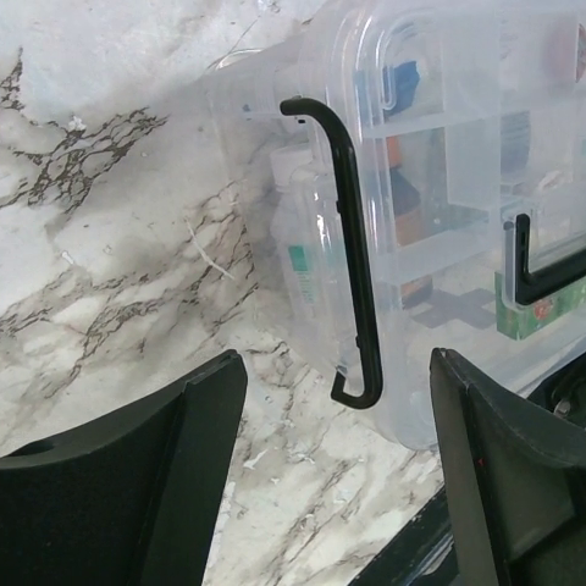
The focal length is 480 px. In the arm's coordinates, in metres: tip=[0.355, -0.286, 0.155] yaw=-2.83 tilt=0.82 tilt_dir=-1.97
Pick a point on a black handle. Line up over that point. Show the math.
Black handle: pixel (297, 106)
Going straight down, the gripper lands at: (199, 275)
Error right in the picture ≈ -0.003 m
Error up in the picture ≈ 0.075 m
Picture right, in the arm's axes = (cos(yaw), sin(yaw)) = (cos(-2.83), sin(-2.83)) = (-0.952, -0.307)
Picture up, in the arm's axes = (-sin(yaw), cos(yaw)) = (0.307, -0.952)
Move = error right · picture right + error up · picture up = -0.003 · (-0.952, -0.307) + 0.075 · (0.307, -0.952) = (0.026, -0.070) m
Target = tip + move = (0.355, -0.286) + (0.026, -0.070) = (0.381, -0.356) m
Length of the move = √(0.026² + (-0.070)²) = 0.075 m
Lined up already (within 0.02 m)? 0.075 ≥ 0.02, so no
